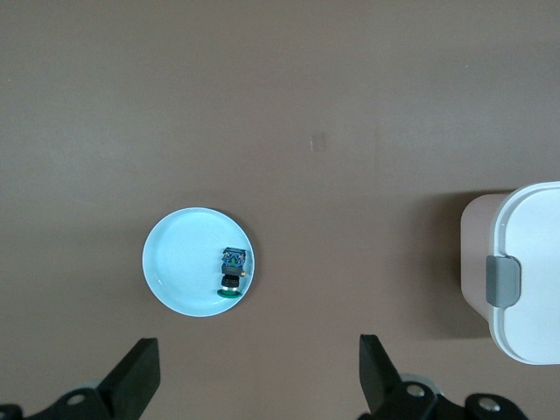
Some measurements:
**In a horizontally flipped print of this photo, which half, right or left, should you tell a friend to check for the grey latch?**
Left

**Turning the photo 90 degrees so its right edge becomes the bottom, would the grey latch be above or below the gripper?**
Below

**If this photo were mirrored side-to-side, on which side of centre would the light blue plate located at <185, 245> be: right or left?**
Right

